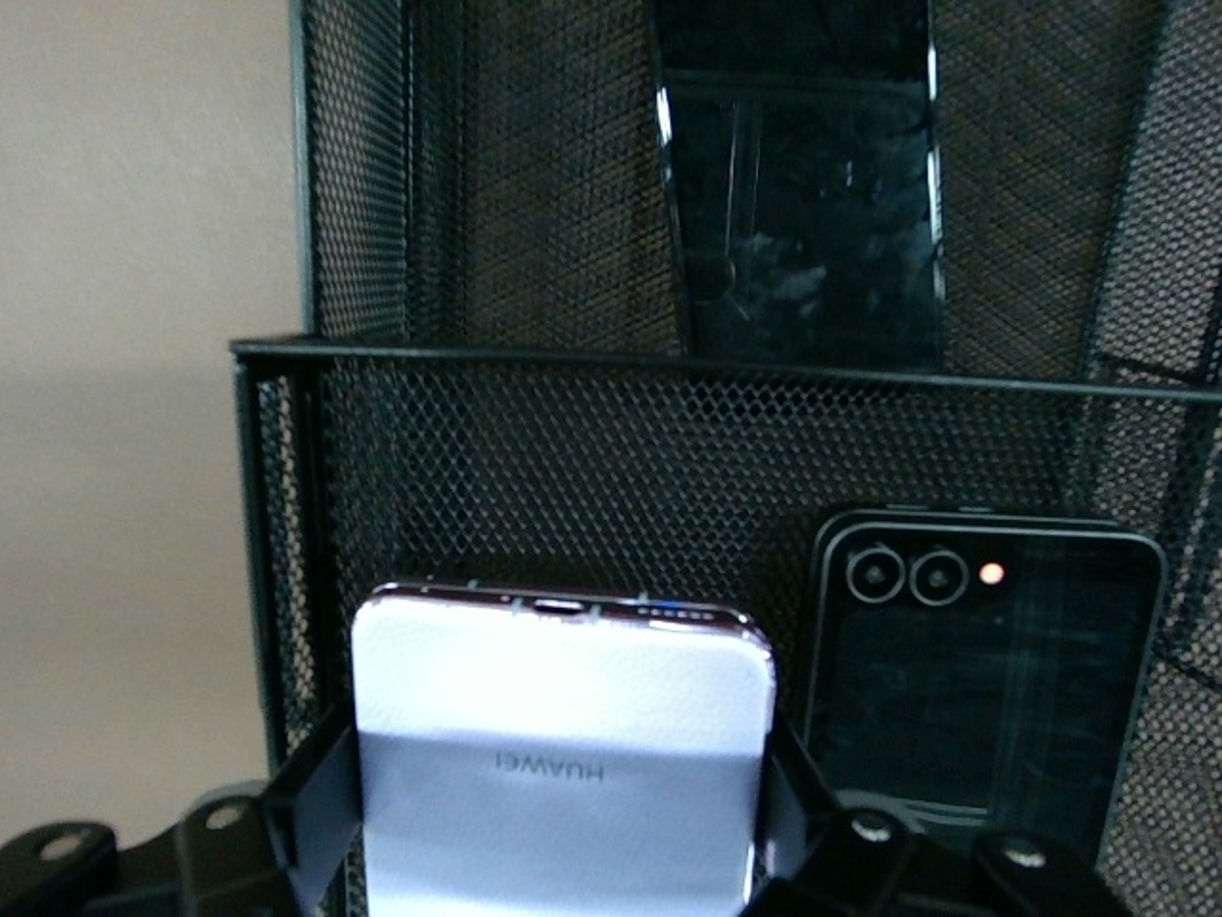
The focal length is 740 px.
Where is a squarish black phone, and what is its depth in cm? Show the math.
Location: (982, 677)
Endpoints: (809, 657), (1137, 700)
Apparent size = sqrt((1137 - 809)^2 + (700 - 657)^2) = 331 px
True size: about 7.2 cm
Depth = focal length * true size / apparent size = 740 * 7.2 / 331 = 16.1 cm
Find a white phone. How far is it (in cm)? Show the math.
Location: (566, 755)
Endpoints: (359, 749), (764, 749)
Apparent size = 764 - 359 = 405 px
True size: about 7.5 cm
Depth = focal length * true size / apparent size = 740 * 7.5 / 405 = 13.7 cm
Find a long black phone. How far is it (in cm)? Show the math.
Location: (799, 182)
Endpoints: (668, 191), (939, 180)
Apparent size = sqrt((939 - 668)^2 + (191 - 180)^2) = 271 px
True size: about 6.9 cm
Depth = focal length * true size / apparent size = 740 * 6.9 / 271 = 18.8 cm
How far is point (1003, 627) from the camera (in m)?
0.155
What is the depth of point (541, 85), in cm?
25.6
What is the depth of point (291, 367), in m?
0.141
